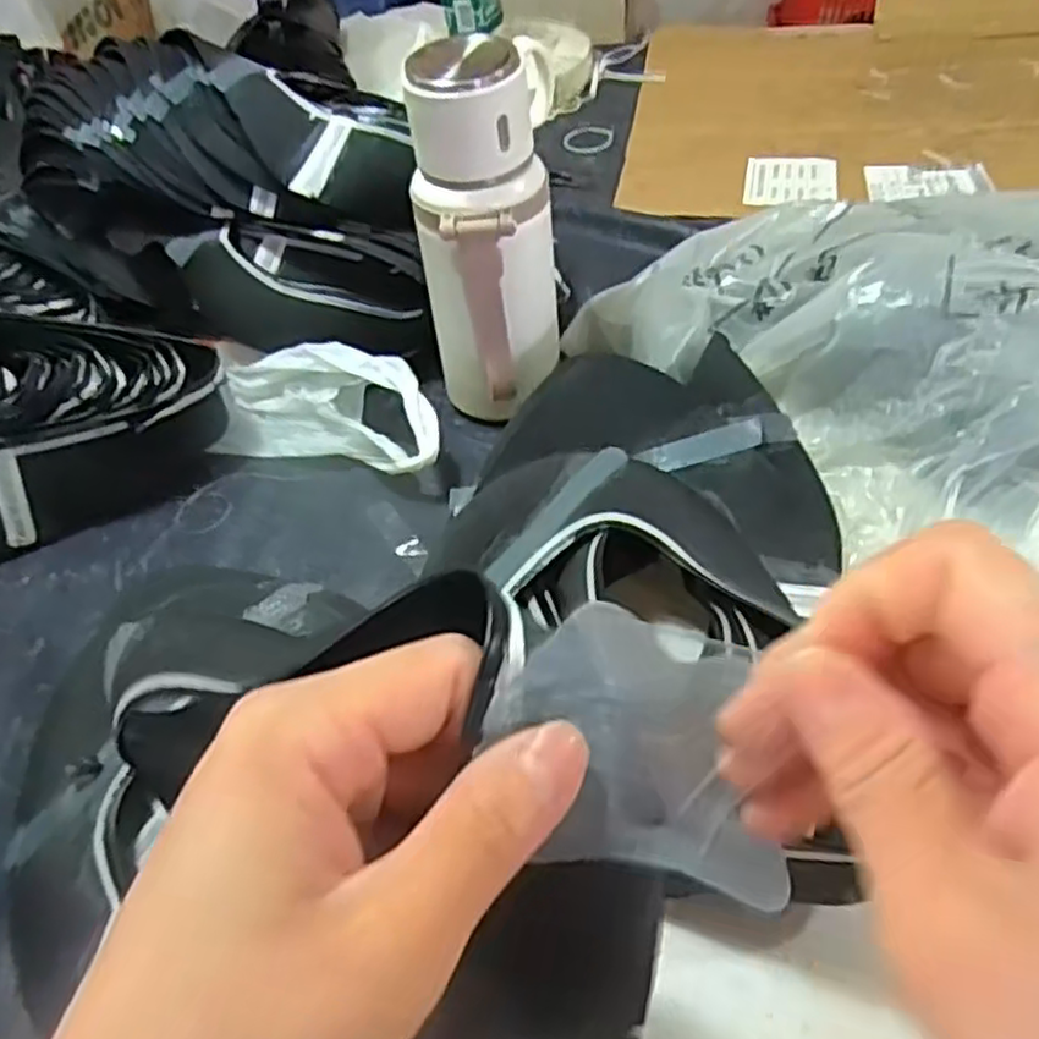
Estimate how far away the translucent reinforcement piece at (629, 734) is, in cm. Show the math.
Edge pixels: (500, 673), (785, 907)
True span ≈ 8.0 cm
Apparent span = √((785 − 500)² + (907 − 673)²) = 369 px
Focal length ≈ 860 px
Distance = focal length × true span ÷ apparent span = 860 × 8.0 ÷ 369 = 18.6 cm
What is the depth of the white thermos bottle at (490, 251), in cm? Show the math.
Edge pixels: (452, 35), (506, 421)
True span ≈ 23.5 cm
Apparent span = √((506 − 452)² + (421 − 35)²) = 390 px
Distance = focal length × true span ÷ apparent span = 860 × 23.5 ÷ 390 = 51.8 cm
